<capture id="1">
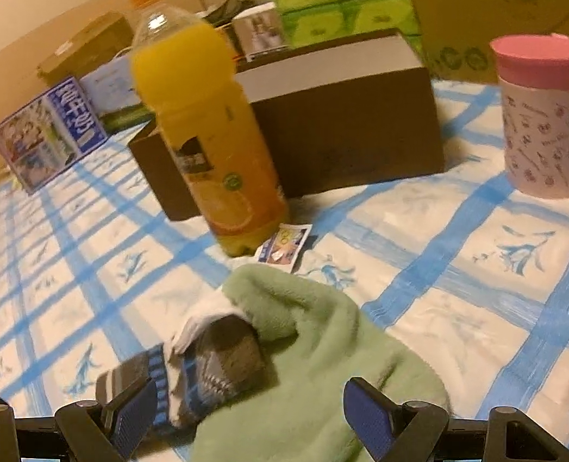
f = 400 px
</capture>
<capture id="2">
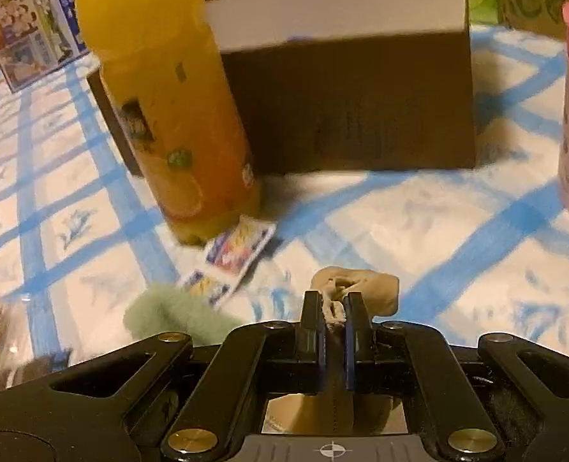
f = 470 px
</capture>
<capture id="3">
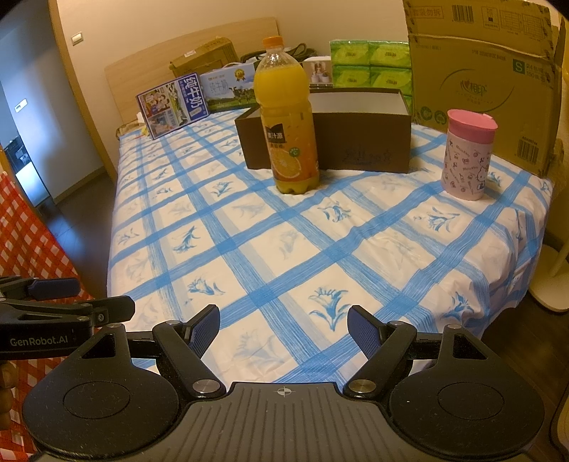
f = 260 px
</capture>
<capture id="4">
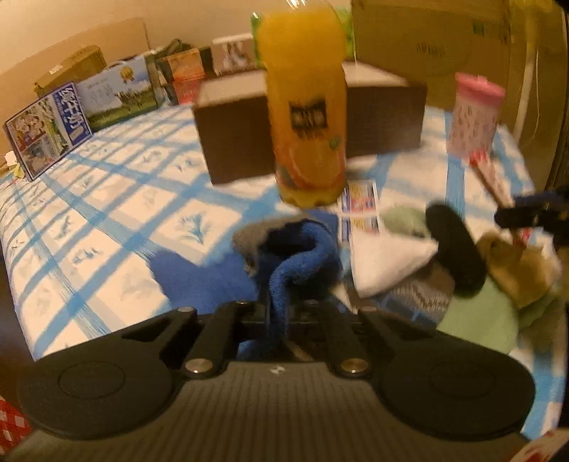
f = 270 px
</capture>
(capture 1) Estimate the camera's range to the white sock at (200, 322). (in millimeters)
Approximately 252 mm
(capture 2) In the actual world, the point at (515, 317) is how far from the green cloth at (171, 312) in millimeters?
Approximately 191 mm
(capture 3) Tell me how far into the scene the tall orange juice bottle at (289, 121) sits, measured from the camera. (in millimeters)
Approximately 379 mm
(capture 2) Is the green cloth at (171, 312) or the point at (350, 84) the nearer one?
The green cloth at (171, 312)
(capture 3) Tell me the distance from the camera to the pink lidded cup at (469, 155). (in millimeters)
Approximately 324 mm
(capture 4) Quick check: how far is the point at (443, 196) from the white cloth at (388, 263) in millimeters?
Approximately 193 mm
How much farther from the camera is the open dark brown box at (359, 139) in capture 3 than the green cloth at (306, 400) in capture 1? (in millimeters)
212 mm
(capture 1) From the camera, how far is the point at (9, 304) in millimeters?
Approximately 495 mm
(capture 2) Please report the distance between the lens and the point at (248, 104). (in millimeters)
Approximately 369 mm
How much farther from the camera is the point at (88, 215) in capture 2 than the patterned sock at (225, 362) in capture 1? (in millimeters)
205 mm
